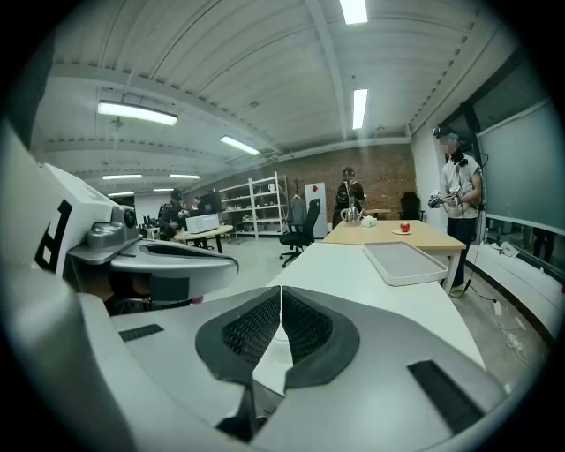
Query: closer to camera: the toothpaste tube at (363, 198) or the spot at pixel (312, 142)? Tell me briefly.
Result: There isn't a toothpaste tube in this view.
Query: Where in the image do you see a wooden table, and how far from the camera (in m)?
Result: (369, 235), 0.94 meters
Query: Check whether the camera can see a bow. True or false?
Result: false
